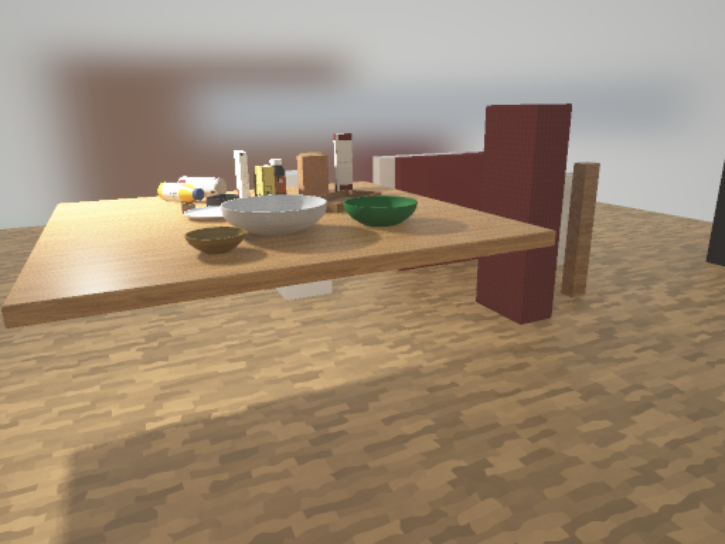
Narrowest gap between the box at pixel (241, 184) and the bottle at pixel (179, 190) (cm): 8.6
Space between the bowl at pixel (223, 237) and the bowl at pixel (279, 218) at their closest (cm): 1.5
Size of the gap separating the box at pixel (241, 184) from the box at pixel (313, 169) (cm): 12.4
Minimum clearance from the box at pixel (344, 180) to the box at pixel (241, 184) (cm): 23.5
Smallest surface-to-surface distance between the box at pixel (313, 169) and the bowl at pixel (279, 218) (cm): 23.4
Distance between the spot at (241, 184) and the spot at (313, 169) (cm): 18.5
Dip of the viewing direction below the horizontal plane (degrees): 17
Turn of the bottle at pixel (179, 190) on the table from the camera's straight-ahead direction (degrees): 60
